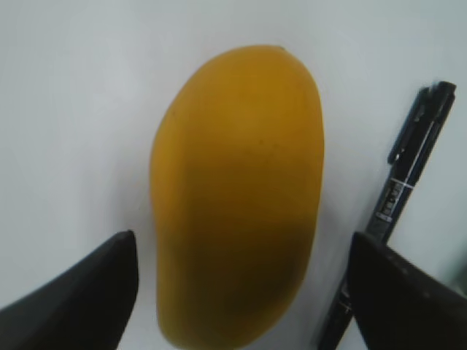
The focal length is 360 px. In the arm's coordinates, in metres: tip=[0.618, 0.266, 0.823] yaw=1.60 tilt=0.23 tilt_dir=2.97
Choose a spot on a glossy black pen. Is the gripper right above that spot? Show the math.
Glossy black pen: at (398, 200)
Spot straight below the gripper: (240, 257)
Offset right in the image ≈ 0.072 m
Offset up in the image ≈ 0.010 m
Image right, in the arm's axes = (cos(yaw), sin(yaw)) = (cos(1.60), sin(1.60)) = (-0.029, 1.000)
Image up, in the arm's axes = (-sin(yaw), cos(yaw)) = (-1.000, -0.029)
Move = offset right * image right + offset up * image up = 0.072 * (-0.029, 1.000) + 0.010 * (-1.000, -0.029) = (-0.012, 0.072) m
Target = tip + move = (0.618, 0.266) + (-0.012, 0.072) = (0.606, 0.338) m
Length of the move = sqrt((-0.012)^2 + 0.072^2) = 0.073 m
Lined up (within 0.02 m)? 0.073 >= 0.02, so no
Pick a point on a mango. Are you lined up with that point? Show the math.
Mango: at (237, 192)
Spot straight below the gripper: (240, 257)
Offset right in the image ≈ -0.001 m
Offset up in the image ≈ 0.024 m
Image right, in the arm's axes = (cos(yaw), sin(yaw)) = (cos(1.60), sin(1.60)) = (-0.029, 1.000)
Image up, in the arm's axes = (-sin(yaw), cos(yaw)) = (-1.000, -0.029)
Move = offset right * image right + offset up * image up = -0.001 * (-0.029, 1.000) + 0.024 * (-1.000, -0.029) = (-0.024, -0.002) m
Target = tip + move = (0.618, 0.266) + (-0.024, -0.002) = (0.594, 0.264) m
Length of the move = sqrt((-0.024)^2 + (-0.002)^2) = 0.024 m
Lined up (within 0.02 m)? 0.024 >= 0.02, so no
